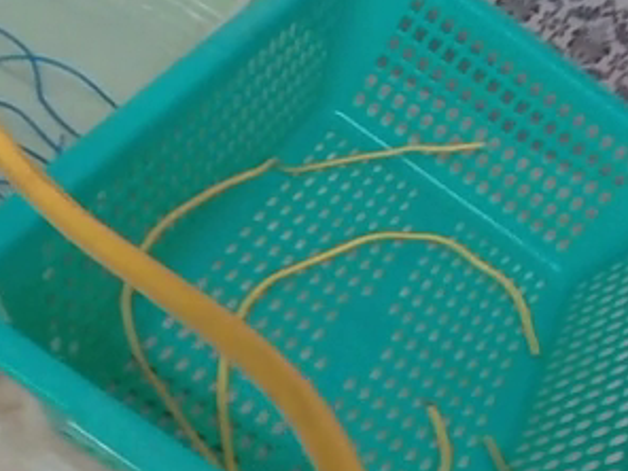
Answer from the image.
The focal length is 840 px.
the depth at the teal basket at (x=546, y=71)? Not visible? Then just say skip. 48.7 cm
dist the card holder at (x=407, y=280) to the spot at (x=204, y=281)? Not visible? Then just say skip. skip
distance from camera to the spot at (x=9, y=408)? 35.3 cm
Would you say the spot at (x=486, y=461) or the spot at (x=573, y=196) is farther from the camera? The spot at (x=573, y=196)
